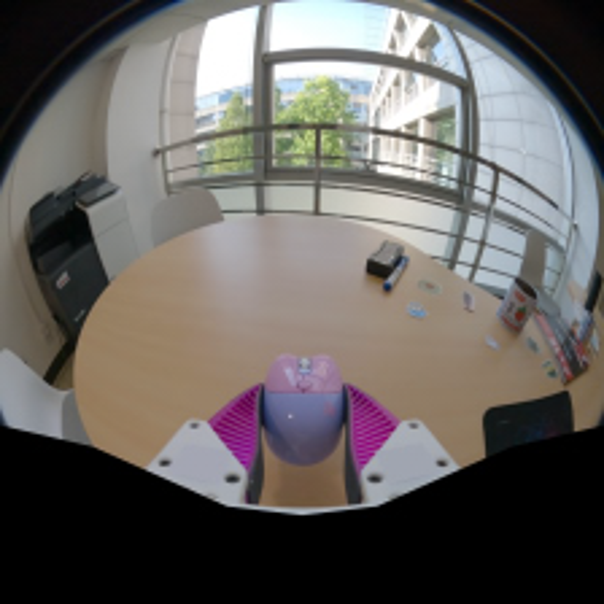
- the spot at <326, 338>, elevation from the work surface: 0 millimeters
